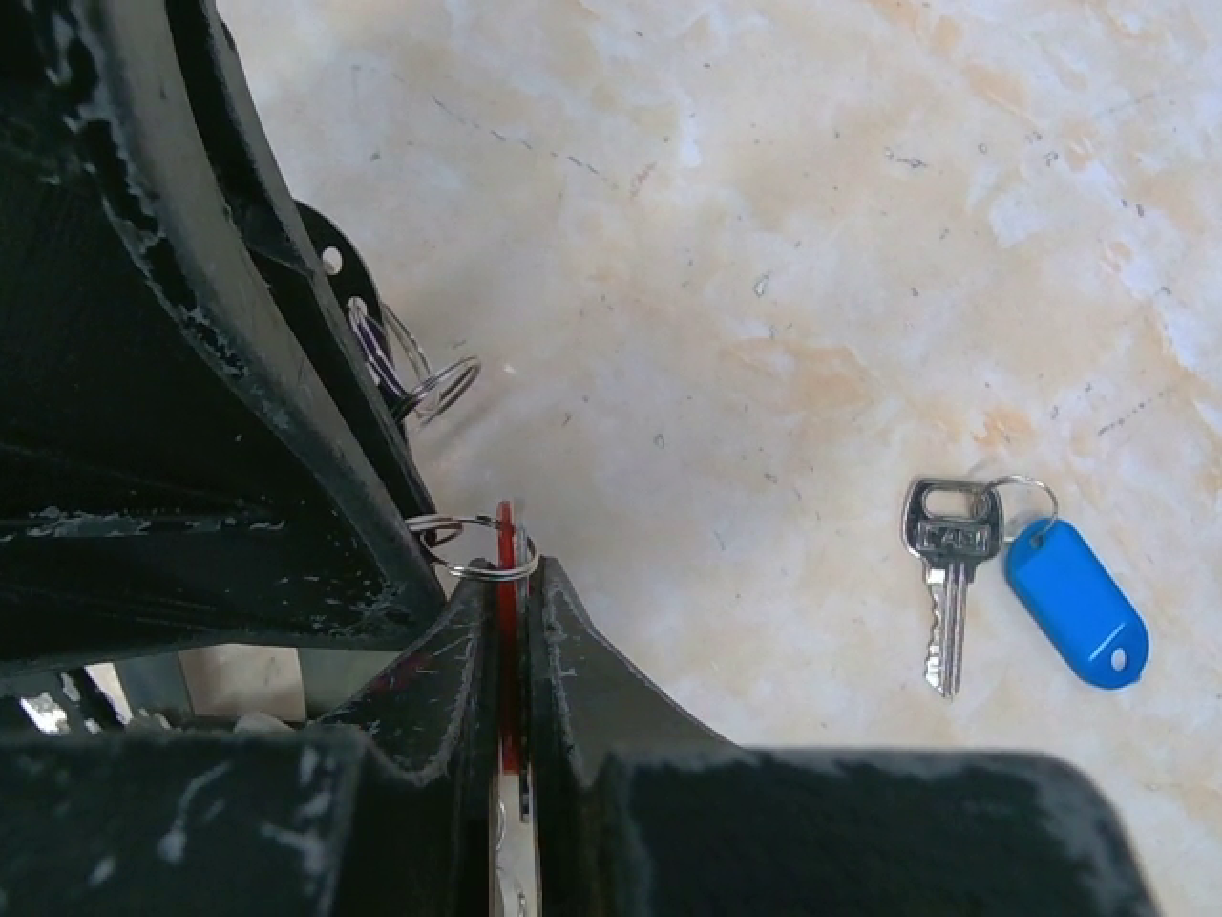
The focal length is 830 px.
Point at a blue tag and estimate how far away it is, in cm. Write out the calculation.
Location: (1079, 606)
Edge pixels: (1024, 532), (1134, 681)
Size in pixels = √((1134 − 1024)² + (681 − 532)²) = 185 px
Physical size ≈ 4.8 cm
Distance from the camera = focal length × physical size ÷ size in pixels = 830 × 4.8 ÷ 185 = 21.5 cm
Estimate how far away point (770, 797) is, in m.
0.032
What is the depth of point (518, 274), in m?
0.195
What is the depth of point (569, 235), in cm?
19.7
